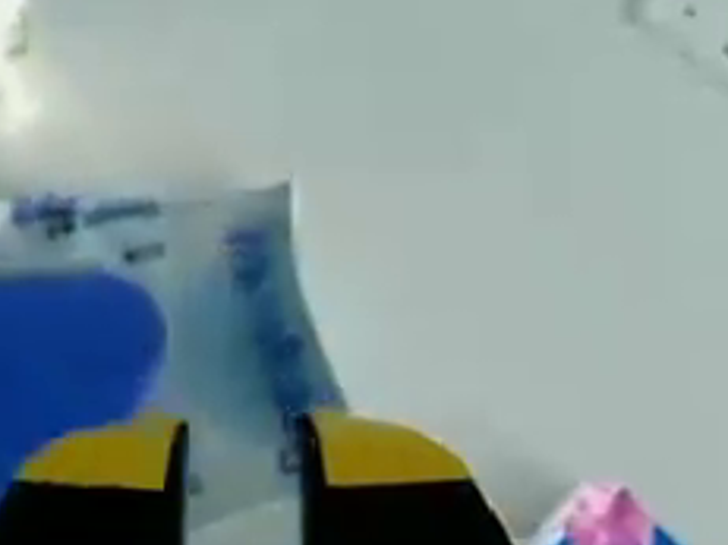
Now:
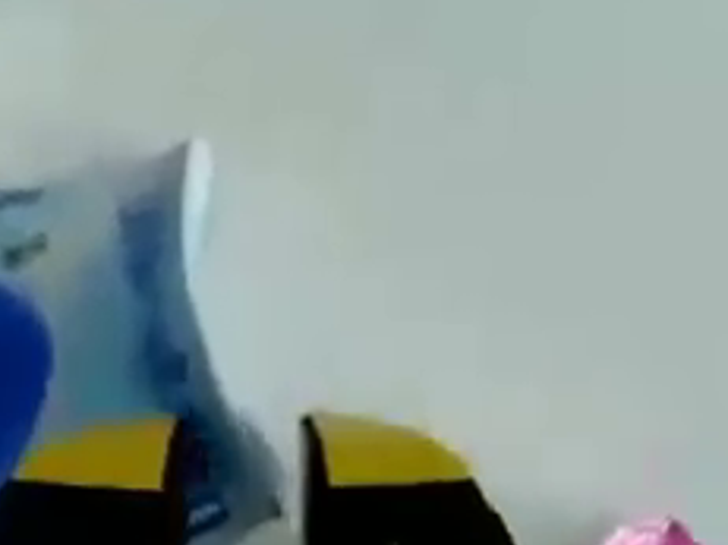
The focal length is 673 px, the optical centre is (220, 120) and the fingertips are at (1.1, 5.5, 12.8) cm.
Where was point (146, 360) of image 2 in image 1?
[253, 351]
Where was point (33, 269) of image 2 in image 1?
[150, 269]
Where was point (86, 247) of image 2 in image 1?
[199, 256]
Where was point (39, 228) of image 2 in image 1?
[157, 236]
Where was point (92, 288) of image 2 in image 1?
[203, 290]
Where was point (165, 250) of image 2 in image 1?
[270, 266]
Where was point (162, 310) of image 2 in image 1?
[269, 313]
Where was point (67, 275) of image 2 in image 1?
[181, 277]
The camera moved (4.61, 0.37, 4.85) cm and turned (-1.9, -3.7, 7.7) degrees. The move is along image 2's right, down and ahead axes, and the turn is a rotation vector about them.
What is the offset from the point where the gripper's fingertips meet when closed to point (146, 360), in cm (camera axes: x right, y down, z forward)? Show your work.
Match in image 1: (253, 351)
Lens distortion: small
Corrected for the turn = (253, 351) rotated by (1.9, 3.7, -7.7) degrees = (325, 318)
Disparity in x = 325 - 146 = 179 px
Pixels from centre = 325 - 220 = 105 px
Depth = (focal length * move right - pixels from centre * move ahead) / disparity = (673 * 4.61 - 105 * 4.85) / 179 = (3102.53 - 509.25) / 179 = 2593.28 / 179 = 14.5 cm
Right of the camera ≈ -1.7 cm
Down from the camera ≈ 5.5 cm
Offset = (right, down, depth) - fingertips = (-1.7, 5.5, 14.5) - (1.1, 5.5, 12.8) = (-2.8, 0.0, 1.7) cm
If I closed now, would that point be between the fingertips? no
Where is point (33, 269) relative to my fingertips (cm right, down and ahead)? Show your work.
Match in image 1: (150, 269)
Lens distortion: small
Corrected for the turn = (150, 269) rotated by (1.9, 3.7, -7.7) degrees = (213, 250)
Disparity in x = 213 - 33 = 180 px
Pixels from centre = 213 - 220 = -7 px
Depth = (focal length * move right - pixels from centre * move ahead) / disparity = (673 * 4.61 - (-7) * 4.85) / 180 = (3102.53 - (-33.95)) / 180 = 3136.48 / 180 = 17.4 cm
Right of the camera ≈ -5.1 cm
Down from the camera ≈ 4.1 cm
Offset = (right, down, depth) - fingertips = (-5.1, 4.1, 17.4) - (1.1, 5.5, 12.8) = (-6.2, -1.4, 4.6) cm
If I closed now, would that point be between the fingertips? no
